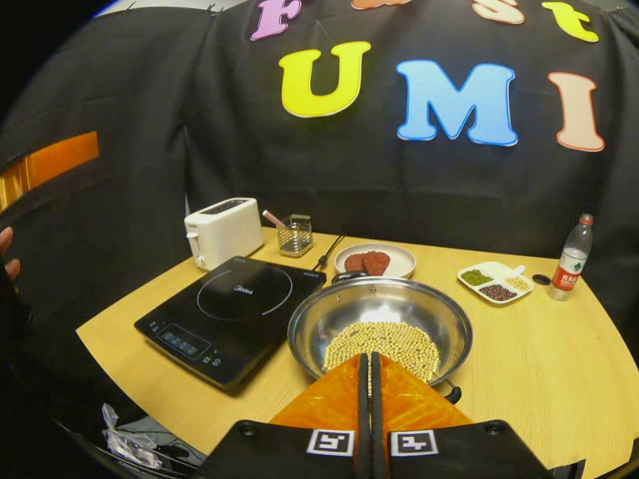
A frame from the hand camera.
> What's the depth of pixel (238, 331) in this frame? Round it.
About 39 cm from the camera.
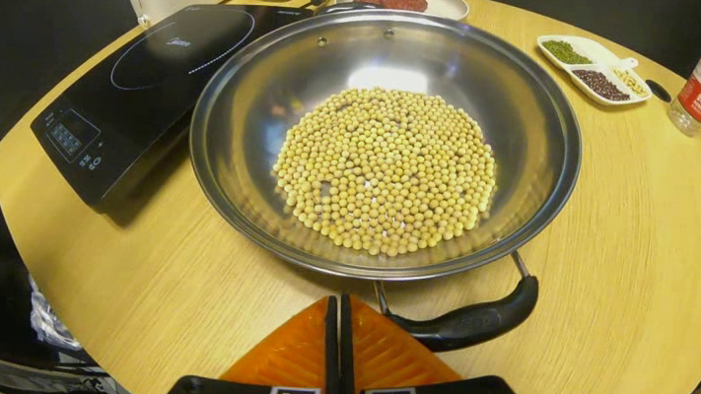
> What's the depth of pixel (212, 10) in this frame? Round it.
About 36 cm from the camera.
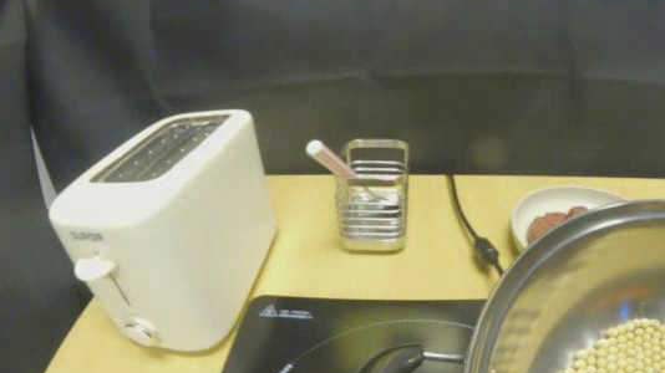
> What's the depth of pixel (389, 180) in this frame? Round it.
About 44 cm from the camera.
